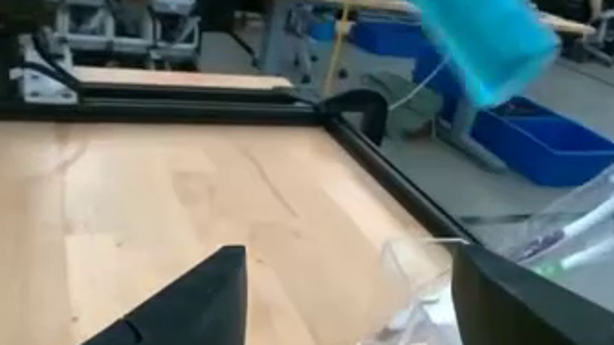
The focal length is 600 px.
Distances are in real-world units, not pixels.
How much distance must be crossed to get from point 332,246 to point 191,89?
1.005 feet

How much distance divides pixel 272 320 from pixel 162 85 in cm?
39.6

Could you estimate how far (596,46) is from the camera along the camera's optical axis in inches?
199.97

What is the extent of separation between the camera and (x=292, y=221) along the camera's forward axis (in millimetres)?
504

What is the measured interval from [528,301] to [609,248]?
0.235 m

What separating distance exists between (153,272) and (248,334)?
84 mm

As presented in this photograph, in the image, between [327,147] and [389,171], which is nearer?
[389,171]

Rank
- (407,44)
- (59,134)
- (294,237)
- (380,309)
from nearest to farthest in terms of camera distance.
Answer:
(380,309) → (294,237) → (59,134) → (407,44)

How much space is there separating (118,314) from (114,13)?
6.495ft

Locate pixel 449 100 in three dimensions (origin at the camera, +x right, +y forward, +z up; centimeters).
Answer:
(78.7, 329.7, 40.0)

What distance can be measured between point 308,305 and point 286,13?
2404 millimetres

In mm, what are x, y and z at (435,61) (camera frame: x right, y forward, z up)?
(732, 3416, 636)

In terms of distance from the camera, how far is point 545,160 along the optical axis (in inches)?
114.66

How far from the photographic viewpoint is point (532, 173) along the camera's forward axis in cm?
297.0

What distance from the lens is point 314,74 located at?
3.580m

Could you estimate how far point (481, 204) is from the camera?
103.04 inches

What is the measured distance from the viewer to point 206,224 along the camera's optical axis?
473 mm

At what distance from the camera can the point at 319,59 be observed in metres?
3.635

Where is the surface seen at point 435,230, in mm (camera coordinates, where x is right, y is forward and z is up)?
(112, 524, -51)

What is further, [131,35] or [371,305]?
[131,35]

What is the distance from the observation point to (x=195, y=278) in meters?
0.089

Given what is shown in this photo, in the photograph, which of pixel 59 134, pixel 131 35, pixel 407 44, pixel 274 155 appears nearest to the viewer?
pixel 59 134
